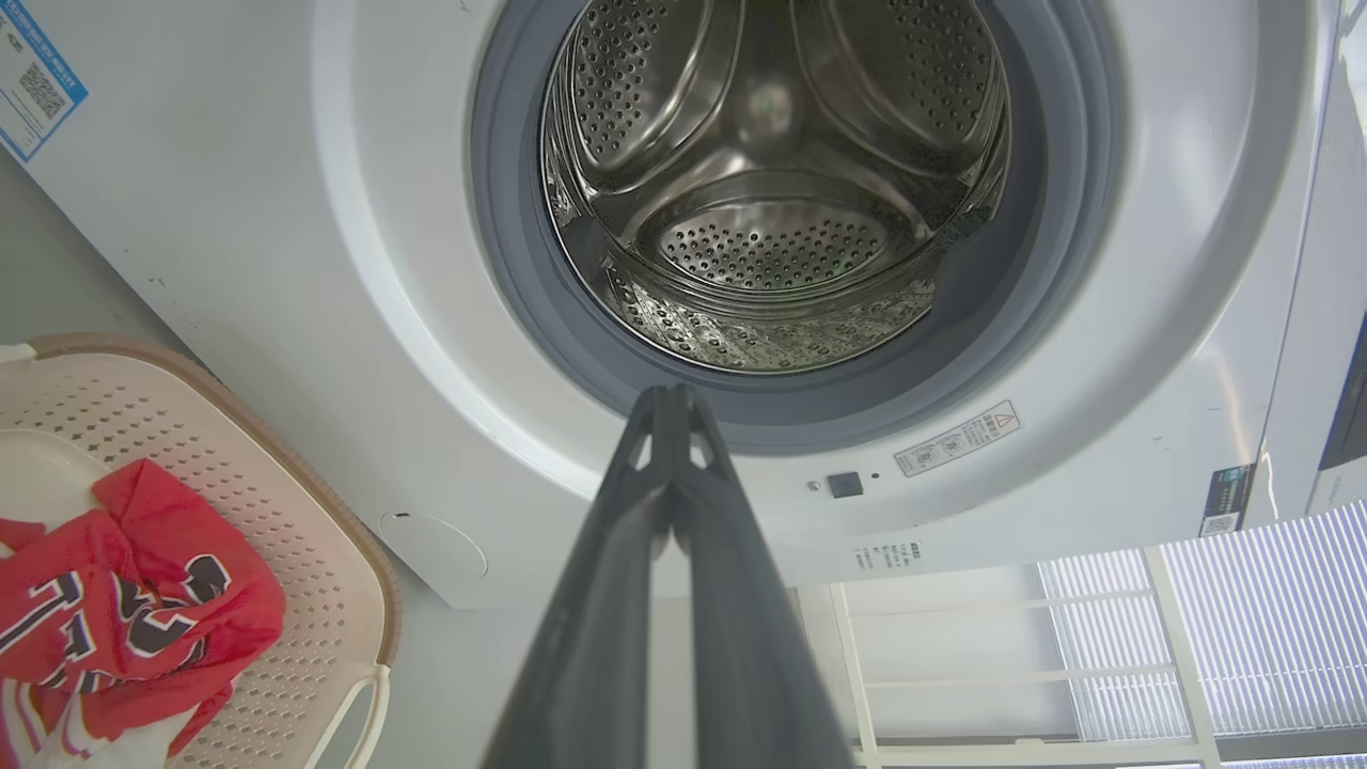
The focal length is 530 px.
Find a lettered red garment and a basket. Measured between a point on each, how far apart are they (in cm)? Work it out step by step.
Lettered red garment: at (140, 591), depth ≈ 29.9 cm
Basket: at (111, 404), depth ≈ 31.5 cm
Gap in the image plane ≈ 11.6 cm
Depth gap = 31.5 − 29.9 = 1.6 cm
Distance = √(gap in the image plane² + depth gap²) = √(11.6² + 1.6²) = 11.7 cm
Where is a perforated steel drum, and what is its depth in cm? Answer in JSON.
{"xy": [775, 135], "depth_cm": 61.4}
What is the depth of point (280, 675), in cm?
38.2
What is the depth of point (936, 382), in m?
0.333
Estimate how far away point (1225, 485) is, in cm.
31.9
